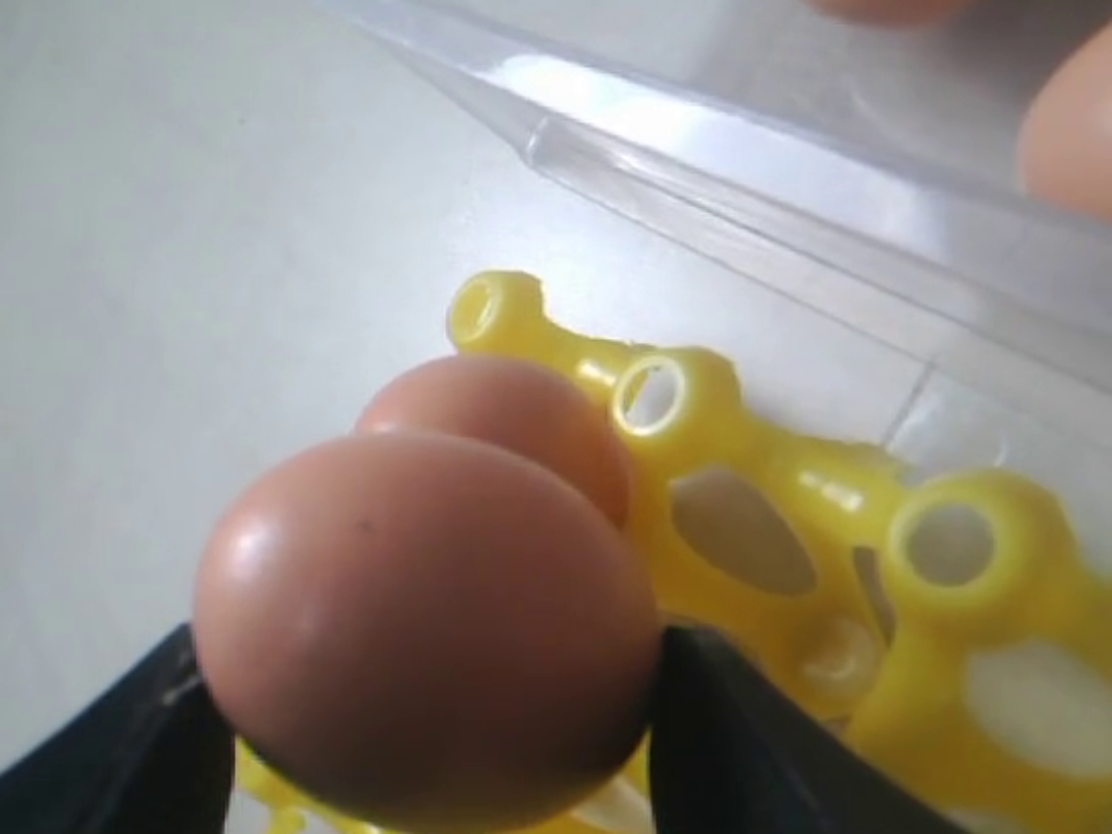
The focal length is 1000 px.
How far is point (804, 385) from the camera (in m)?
0.184
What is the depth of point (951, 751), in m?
0.129
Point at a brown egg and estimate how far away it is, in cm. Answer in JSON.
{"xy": [428, 638], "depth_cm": 8.6}
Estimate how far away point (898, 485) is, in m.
0.135
